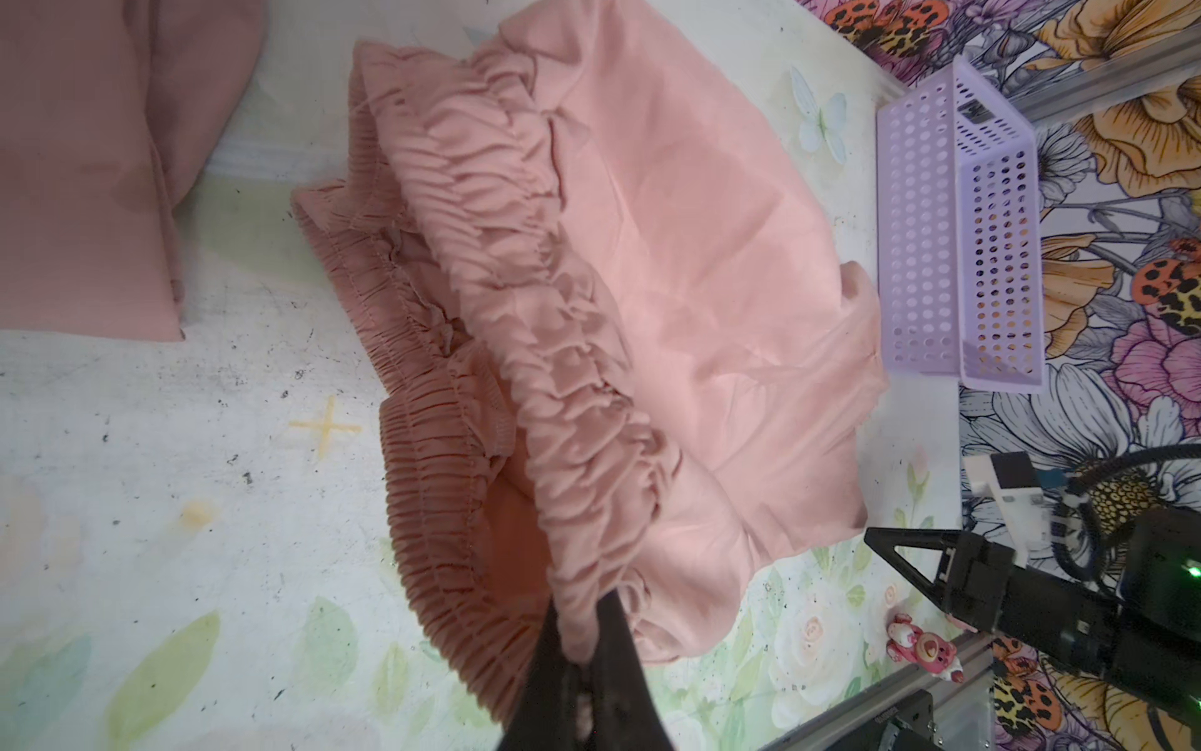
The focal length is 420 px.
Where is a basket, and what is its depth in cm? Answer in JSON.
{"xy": [986, 267], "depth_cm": 60.6}
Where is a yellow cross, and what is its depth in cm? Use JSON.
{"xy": [327, 426], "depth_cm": 22.9}
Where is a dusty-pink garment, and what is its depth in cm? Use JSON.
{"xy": [122, 79], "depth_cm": 17.2}
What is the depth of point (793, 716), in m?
0.408
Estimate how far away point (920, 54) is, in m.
0.547
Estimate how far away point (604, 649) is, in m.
0.070
